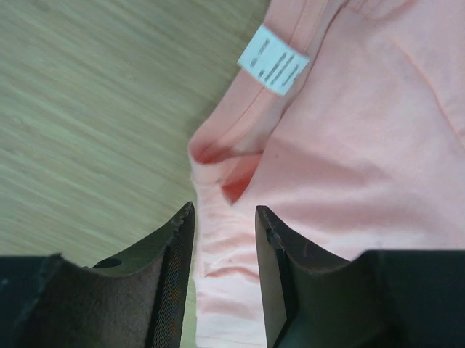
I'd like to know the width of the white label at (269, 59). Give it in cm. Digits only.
2.4
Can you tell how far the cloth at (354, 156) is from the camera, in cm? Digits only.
19.0
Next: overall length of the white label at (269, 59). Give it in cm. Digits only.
3.4
